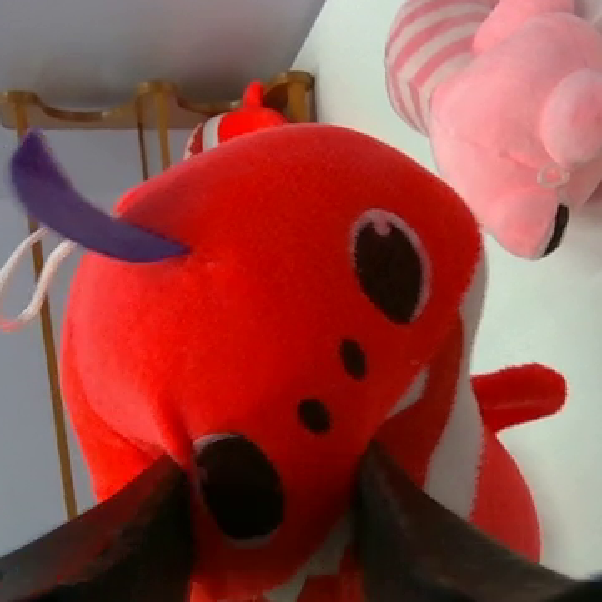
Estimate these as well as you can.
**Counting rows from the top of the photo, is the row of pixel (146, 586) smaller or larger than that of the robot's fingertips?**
Larger

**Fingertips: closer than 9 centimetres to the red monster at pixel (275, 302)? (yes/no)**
Yes

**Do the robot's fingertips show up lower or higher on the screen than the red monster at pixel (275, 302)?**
Lower

